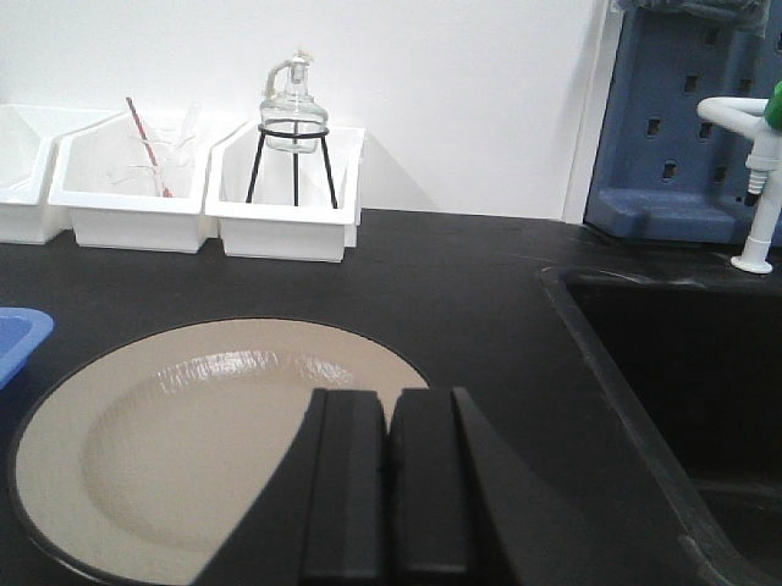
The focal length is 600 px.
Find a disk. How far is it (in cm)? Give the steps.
Location: (185, 441)
Edge pixels: (53, 544), (316, 325)
Size in the image = √((316 - 53)² + (544 - 325)²) = 342 px
Real size ≈ 19.7 cm
Depth = focal length × real size / size in the image = 600 × 19.7 / 342 = 34.6 cm
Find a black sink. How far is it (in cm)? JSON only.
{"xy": [684, 391], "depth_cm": 67.3}
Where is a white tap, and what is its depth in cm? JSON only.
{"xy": [758, 183], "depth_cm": 54.2}
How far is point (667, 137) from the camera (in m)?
0.78
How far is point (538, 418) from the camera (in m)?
0.43
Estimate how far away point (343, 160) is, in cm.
78.0
